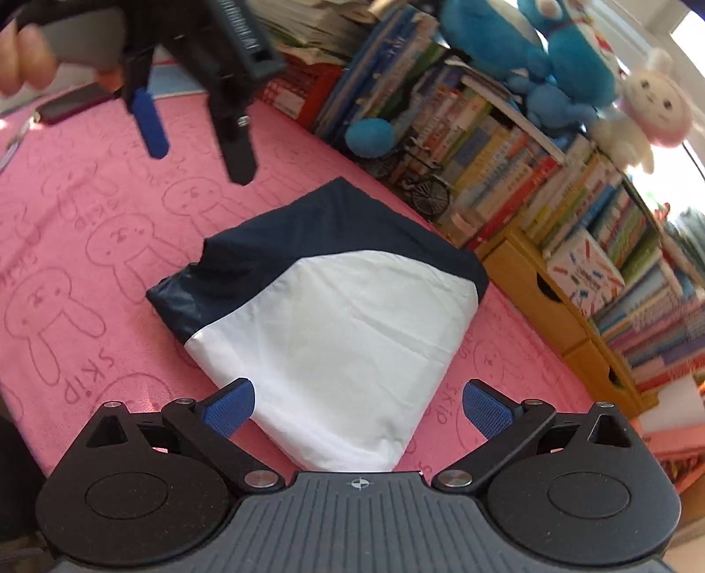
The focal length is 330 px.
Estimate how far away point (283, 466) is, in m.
0.21
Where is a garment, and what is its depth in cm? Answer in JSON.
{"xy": [326, 318], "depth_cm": 24.9}
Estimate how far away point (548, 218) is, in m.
0.49
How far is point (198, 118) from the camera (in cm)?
40.7
